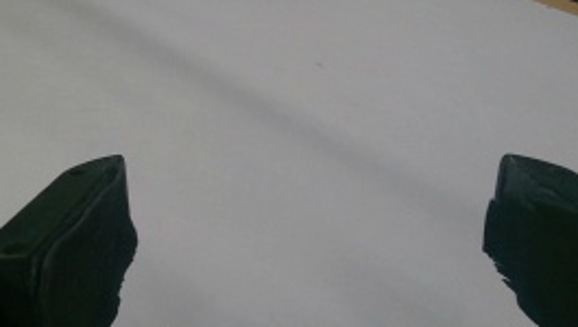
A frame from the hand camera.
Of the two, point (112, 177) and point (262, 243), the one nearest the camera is point (112, 177).
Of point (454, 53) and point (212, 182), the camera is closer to point (212, 182).
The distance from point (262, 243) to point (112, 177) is 98 mm.
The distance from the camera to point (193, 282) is 160 mm.
